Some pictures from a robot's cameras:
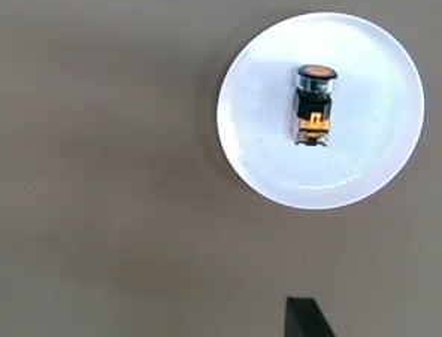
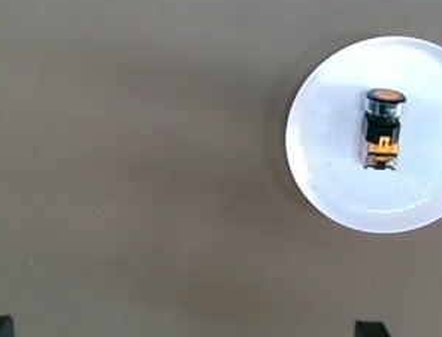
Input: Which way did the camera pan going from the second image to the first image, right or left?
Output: right
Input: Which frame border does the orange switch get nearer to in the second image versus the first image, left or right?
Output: right
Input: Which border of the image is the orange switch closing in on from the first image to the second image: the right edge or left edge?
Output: right edge
